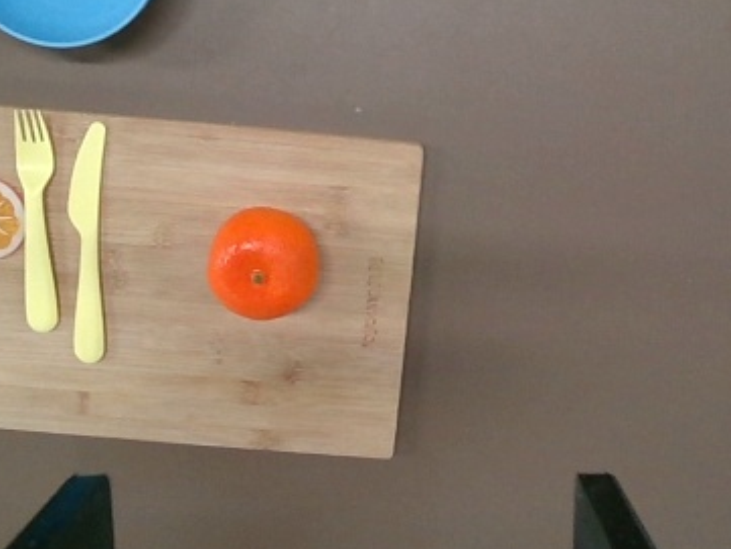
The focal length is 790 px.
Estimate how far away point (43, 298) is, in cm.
56.0
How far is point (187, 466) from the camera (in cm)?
59.7
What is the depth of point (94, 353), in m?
0.57
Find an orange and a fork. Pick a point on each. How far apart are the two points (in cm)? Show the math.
Orange: pixel (264, 258), depth ≈ 50.7 cm
Fork: pixel (35, 157), depth ≈ 54.4 cm
Gap in the image plane ≈ 17.9 cm
Depth gap = 54.4 − 50.7 = 3.7 cm
Straight-line distance = √(gap in the image plane² + depth gap²) = √(17.9² + 3.7²) = 18.3 cm
